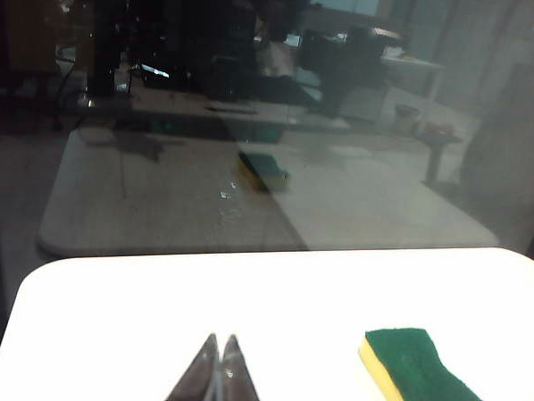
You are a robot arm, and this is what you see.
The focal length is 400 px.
Operator: To center the sponge at <414, 375> on the gripper's axis, what sideways and vertical motion is required?
Robot: Translate 14.1 centimeters right and 23.6 centimeters down.
Operator: I want to know how far the sponge at <414, 375> is from the camera.
Robot: I'd estimate 35.5 centimeters.
